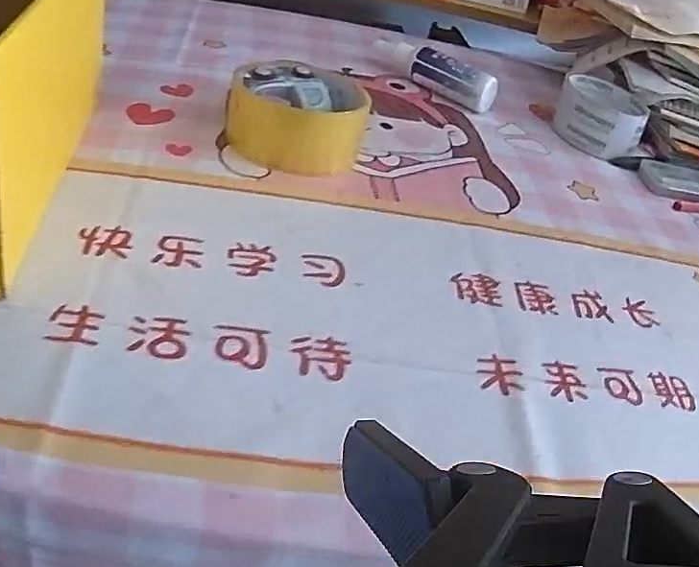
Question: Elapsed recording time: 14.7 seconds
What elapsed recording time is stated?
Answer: The stated elapsed recording time is 14.7 seconds.

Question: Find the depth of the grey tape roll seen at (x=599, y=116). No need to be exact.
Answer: Around 56 cm.

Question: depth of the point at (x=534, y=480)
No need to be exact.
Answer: Around 29 cm.

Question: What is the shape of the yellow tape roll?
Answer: The yellow tape roll is ring-shaped, with an open centre.

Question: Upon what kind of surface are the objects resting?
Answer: A table with a printed cartoon covering

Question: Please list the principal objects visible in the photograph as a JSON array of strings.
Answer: ["yellow tape roll", "white bottle", "clear or grey tape roll", "stack of papers", "yellow box-like object", "printed table covering", "black gripper"]

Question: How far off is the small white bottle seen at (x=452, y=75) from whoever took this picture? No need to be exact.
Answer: Around 57 cm.

